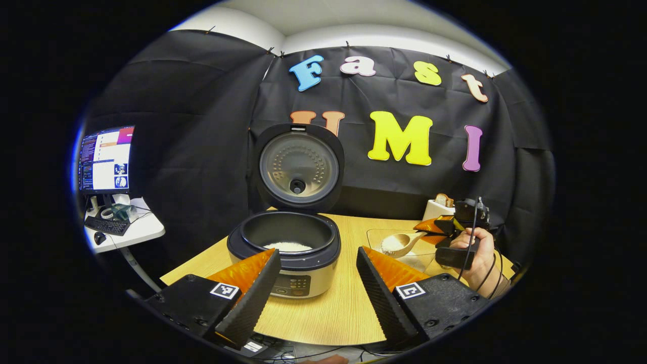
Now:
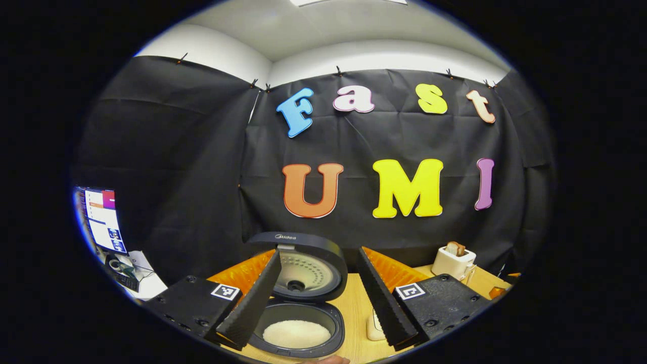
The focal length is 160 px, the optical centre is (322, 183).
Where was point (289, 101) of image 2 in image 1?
[302, 64]
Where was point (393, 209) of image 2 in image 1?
[386, 152]
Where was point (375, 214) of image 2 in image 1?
[370, 155]
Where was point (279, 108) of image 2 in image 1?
[291, 69]
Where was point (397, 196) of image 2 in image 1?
[390, 142]
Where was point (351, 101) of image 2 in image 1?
[355, 67]
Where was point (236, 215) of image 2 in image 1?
[243, 156]
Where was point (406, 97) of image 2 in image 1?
[404, 69]
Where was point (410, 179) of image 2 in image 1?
[402, 129]
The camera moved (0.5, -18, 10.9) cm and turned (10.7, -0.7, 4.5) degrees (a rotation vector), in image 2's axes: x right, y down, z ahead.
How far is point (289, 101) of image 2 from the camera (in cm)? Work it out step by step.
Same point in image 1: (302, 64)
Lens distortion: too large to triangulate
Estimated depth: about 86.5 cm
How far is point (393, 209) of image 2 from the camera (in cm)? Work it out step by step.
Same point in image 1: (386, 152)
Lens distortion: too large to triangulate
Estimated depth: about 64.4 cm
